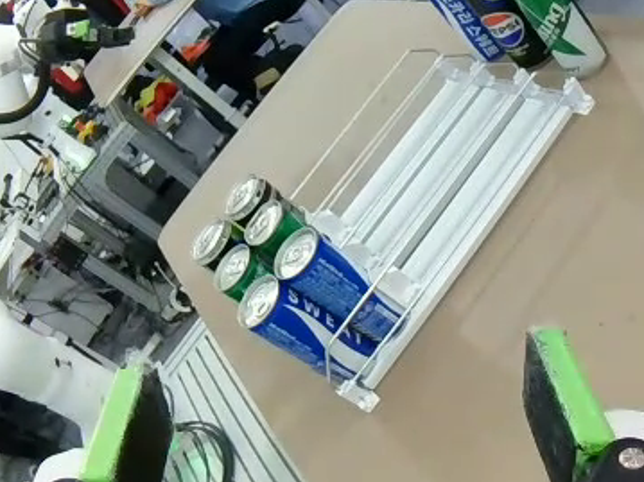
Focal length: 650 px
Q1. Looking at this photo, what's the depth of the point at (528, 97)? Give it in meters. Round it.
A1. It's 0.67 meters away.

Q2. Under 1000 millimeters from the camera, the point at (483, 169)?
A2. Yes.

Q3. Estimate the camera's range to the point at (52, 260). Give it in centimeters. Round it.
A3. 326 centimeters, roughly.

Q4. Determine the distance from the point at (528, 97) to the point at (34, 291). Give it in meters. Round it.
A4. They're about 3.52 meters apart.

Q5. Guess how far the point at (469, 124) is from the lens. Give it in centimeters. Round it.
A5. I'd say 71 centimeters.

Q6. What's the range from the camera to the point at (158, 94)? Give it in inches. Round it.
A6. Approximately 186 inches.

